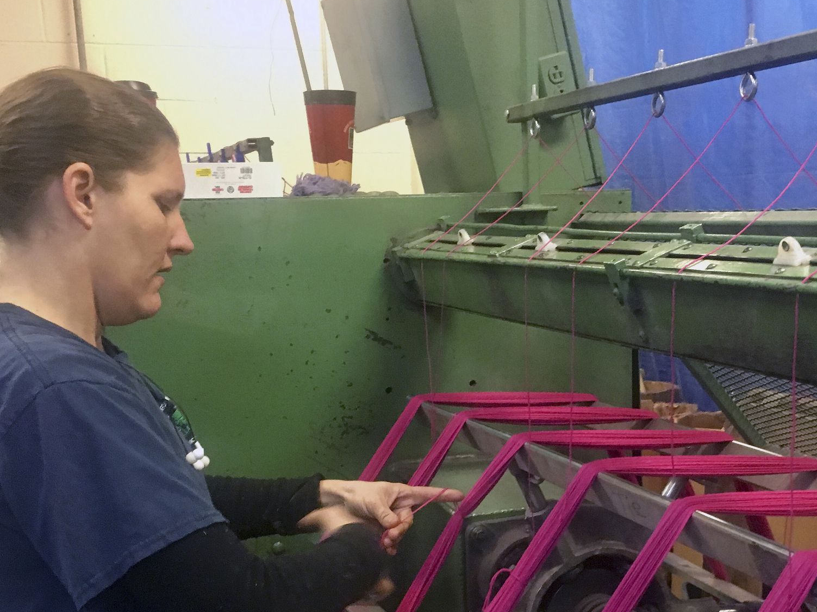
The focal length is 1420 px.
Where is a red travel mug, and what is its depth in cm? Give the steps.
Pixel: (331, 131)
Edges: (326, 89), (336, 179)
Size in pixels = sqrt((336 - 326)^2 + (179 - 89)^2) = 91 px
True size ≈ 16.5 cm
Distance from the camera = focal length * true size / size in pixels = 1420 * 16.5 / 91 = 257.5 cm
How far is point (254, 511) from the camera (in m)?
1.81
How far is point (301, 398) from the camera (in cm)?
226.5
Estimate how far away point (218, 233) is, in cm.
215.0
